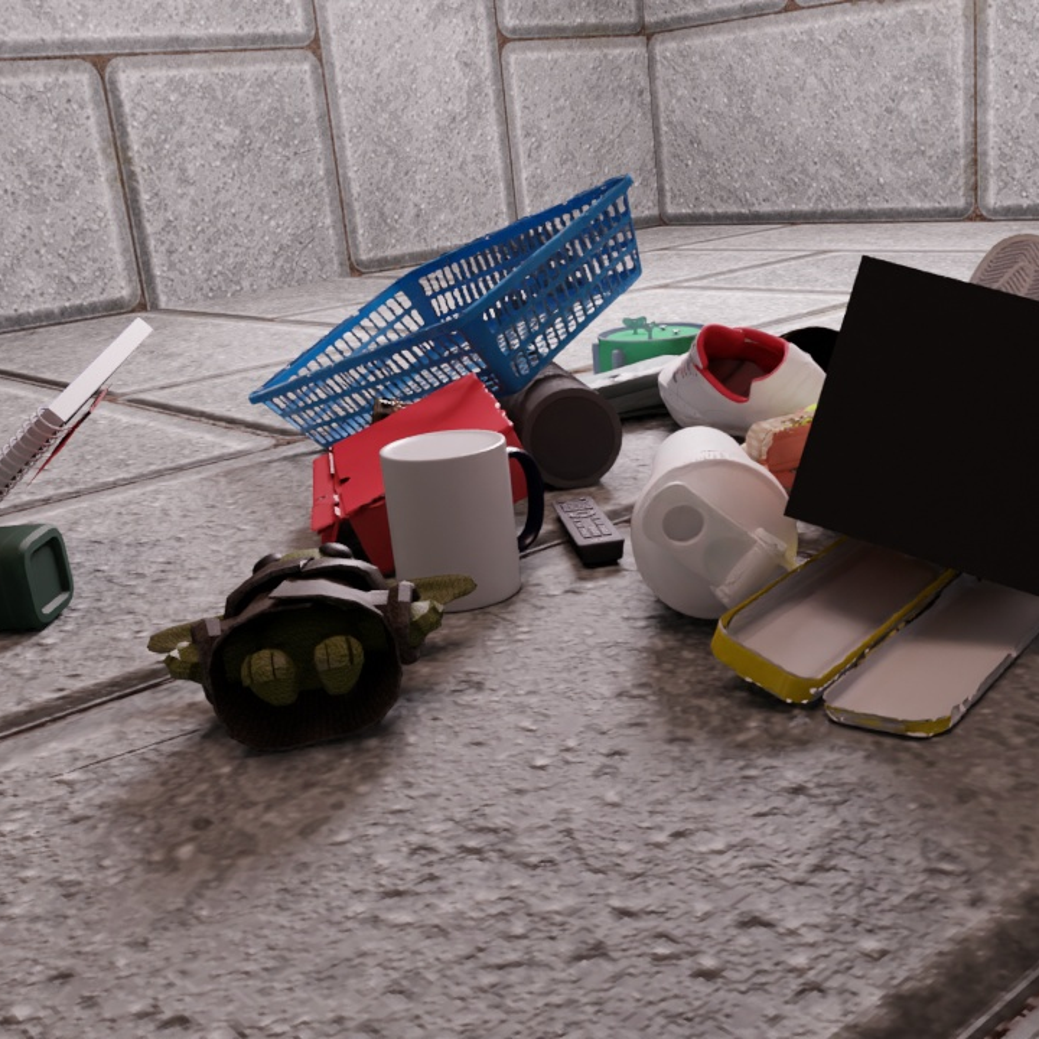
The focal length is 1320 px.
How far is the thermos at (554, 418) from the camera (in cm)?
116.6
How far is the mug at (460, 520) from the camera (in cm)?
84.4
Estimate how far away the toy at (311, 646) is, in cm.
68.7
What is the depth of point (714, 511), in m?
0.770
